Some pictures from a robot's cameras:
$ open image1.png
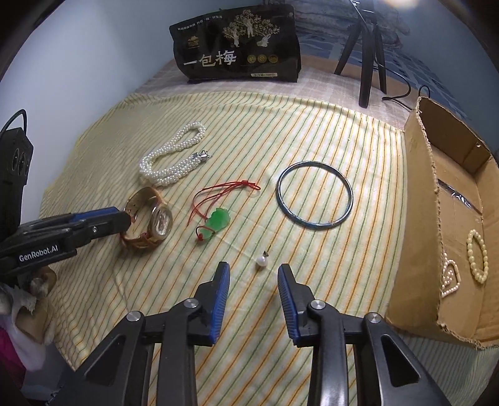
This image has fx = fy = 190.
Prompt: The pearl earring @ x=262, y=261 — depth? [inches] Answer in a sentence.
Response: The camera is separated from the pearl earring @ x=262, y=261 by 5.5 inches.

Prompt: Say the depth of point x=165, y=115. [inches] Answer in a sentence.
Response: Looking through the camera, point x=165, y=115 is about 10.2 inches away.

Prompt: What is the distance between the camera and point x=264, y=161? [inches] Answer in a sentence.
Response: The distance from the camera to point x=264, y=161 is 7.3 inches.

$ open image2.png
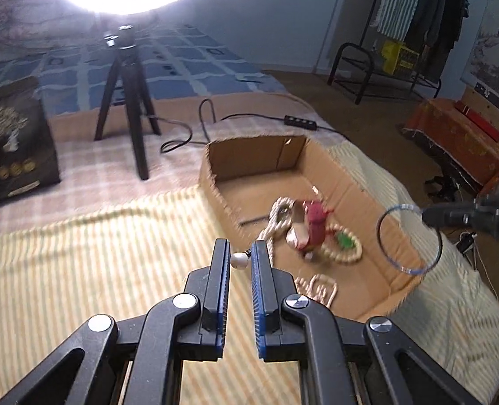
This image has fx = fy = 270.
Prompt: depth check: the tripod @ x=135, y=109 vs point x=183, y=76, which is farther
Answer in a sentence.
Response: Looking at the tripod @ x=135, y=109 and point x=183, y=76, the one further back is point x=183, y=76.

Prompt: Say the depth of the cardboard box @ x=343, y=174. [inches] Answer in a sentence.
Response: Measured from the camera, the cardboard box @ x=343, y=174 is 13.7 inches away.

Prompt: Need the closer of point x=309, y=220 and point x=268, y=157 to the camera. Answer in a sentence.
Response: Looking at point x=309, y=220 and point x=268, y=157, the camera sits closer to point x=309, y=220.

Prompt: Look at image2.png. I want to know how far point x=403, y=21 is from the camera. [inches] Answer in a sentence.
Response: From the look of it, point x=403, y=21 is 60.2 inches from the camera.

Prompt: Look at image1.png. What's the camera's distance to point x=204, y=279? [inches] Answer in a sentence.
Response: The camera sees point x=204, y=279 at a depth of 5.6 inches.

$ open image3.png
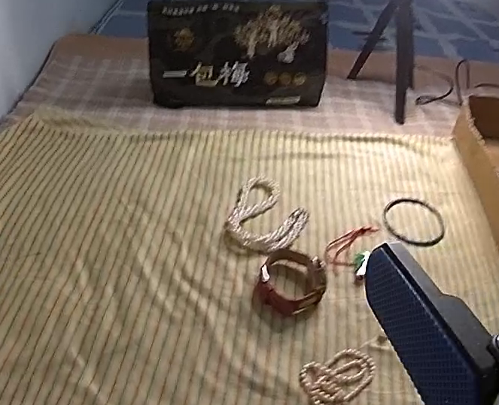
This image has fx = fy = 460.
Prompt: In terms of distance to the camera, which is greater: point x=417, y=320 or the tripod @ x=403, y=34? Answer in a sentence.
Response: Depth comparison of point x=417, y=320 and the tripod @ x=403, y=34: the farther is the tripod @ x=403, y=34.

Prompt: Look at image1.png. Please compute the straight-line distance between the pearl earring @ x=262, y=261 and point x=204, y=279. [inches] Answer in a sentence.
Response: The distance from the pearl earring @ x=262, y=261 to point x=204, y=279 is 1.9 inches.

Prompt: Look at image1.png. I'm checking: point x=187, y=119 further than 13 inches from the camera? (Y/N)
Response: N

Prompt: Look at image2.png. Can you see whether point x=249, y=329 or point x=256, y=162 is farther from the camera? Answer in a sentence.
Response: Depth comparison of point x=249, y=329 and point x=256, y=162: the farther is point x=256, y=162.

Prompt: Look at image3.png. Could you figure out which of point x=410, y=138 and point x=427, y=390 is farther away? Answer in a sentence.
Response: Between point x=410, y=138 and point x=427, y=390, the greater distance from the camera belongs to point x=410, y=138.

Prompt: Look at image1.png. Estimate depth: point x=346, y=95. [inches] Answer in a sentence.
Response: From the look of it, point x=346, y=95 is 9.4 inches from the camera.

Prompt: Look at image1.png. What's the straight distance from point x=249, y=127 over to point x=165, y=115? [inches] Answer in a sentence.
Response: A string stretched from point x=249, y=127 to point x=165, y=115 would measure 6.2 inches.

